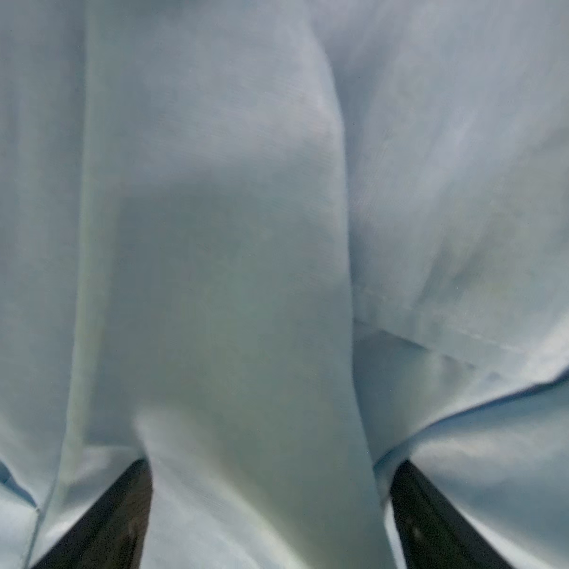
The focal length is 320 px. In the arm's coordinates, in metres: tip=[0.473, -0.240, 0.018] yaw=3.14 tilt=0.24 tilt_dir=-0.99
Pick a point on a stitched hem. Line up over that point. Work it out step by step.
Stitched hem: at (432, 339)
Going straight down, the gripper lands at: (263, 473)
Error right in the image ≈ 0.042 m
Error up in the image ≈ 0.043 m
Image right, in the arm's axes = (cos(yaw), sin(yaw)) = (cos(3.14), sin(3.14)) = (-1.000, 0.002)
Image up, in the arm's axes = (-sin(yaw), cos(yaw)) = (-0.002, -1.000)
Move = error right * image right + error up * image up = 0.042 * (-1.000, 0.002) + 0.043 * (-0.002, -1.000) = (-0.042, -0.043) m
New position = tip + move = (0.473, -0.240) + (-0.042, -0.043) = (0.431, -0.283) m
Length of the move = sqrt((-0.042)^2 + (-0.043)^2) = 0.060 m
Lined up before moving (within 0.02 m)? 0.060 >= 0.02, so no
